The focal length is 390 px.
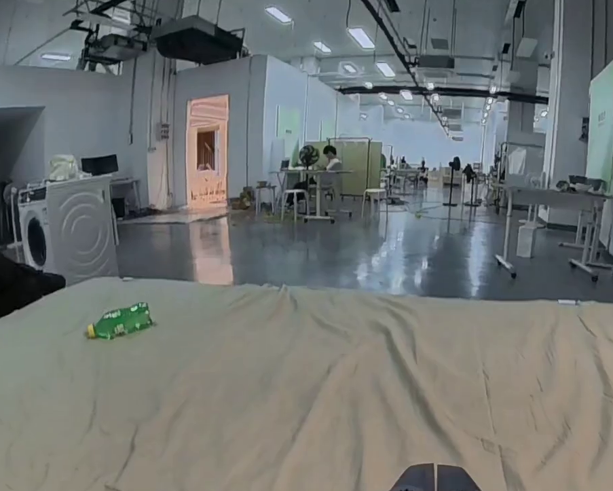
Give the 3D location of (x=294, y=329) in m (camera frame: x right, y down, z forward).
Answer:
(-0.028, 0.172, 0.805)

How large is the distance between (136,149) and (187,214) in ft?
5.893

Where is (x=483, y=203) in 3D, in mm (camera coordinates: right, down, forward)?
(3103, -825, 6381)

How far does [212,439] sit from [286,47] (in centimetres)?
812.9

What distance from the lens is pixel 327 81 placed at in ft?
24.893

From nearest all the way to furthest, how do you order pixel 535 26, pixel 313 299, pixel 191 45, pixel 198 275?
pixel 313 299
pixel 198 275
pixel 535 26
pixel 191 45

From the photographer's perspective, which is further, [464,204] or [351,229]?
[464,204]

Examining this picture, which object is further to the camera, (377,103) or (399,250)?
(377,103)

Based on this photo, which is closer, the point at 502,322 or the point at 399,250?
the point at 502,322

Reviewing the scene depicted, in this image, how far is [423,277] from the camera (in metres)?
2.908

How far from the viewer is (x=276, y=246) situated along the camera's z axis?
4.278 m

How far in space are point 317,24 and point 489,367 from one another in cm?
783.0

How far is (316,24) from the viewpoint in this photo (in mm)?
6957

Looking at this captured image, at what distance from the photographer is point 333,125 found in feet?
24.416

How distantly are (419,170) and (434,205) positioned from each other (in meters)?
0.701

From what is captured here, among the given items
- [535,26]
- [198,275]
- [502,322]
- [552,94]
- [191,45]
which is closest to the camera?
[502,322]

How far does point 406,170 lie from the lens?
6.690 meters

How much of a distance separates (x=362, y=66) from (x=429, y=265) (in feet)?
18.334

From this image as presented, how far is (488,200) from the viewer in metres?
6.359

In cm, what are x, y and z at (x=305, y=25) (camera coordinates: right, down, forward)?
(-32.3, -429.7, 701.3)

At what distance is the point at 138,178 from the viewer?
7343 mm

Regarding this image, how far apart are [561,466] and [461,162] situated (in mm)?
6896

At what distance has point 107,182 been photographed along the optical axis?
9.062 ft
